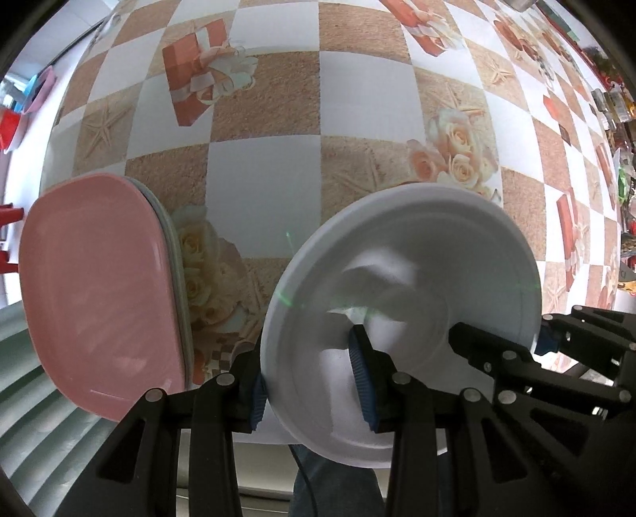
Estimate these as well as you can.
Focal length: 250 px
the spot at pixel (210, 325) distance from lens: 14 cm
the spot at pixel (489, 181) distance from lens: 13 cm
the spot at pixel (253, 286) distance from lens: 14 cm
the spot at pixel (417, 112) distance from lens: 12 cm
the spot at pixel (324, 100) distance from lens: 12 cm
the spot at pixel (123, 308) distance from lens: 12 cm
